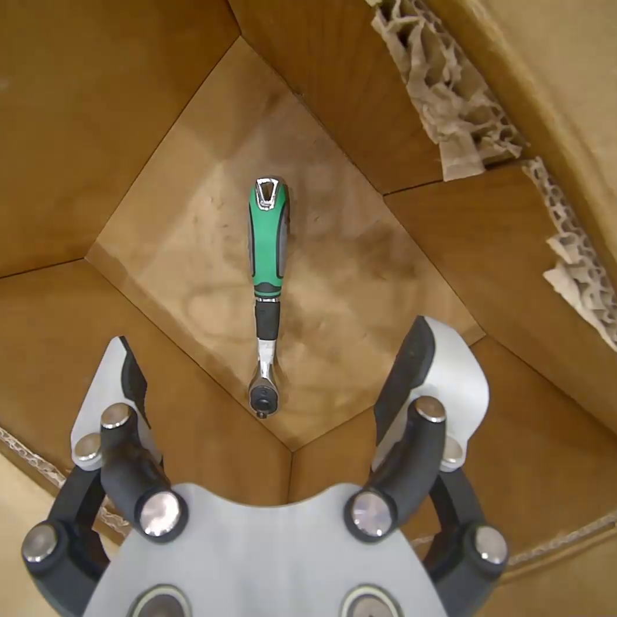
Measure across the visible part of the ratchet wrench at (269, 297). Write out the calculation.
Actual size ≈ 20.2 cm
Endpoints: (269, 176), (269, 416)
Size in the image = 416 − 176 = 240 px
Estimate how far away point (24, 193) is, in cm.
15.0
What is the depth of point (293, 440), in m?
0.295
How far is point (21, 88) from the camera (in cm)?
10.4
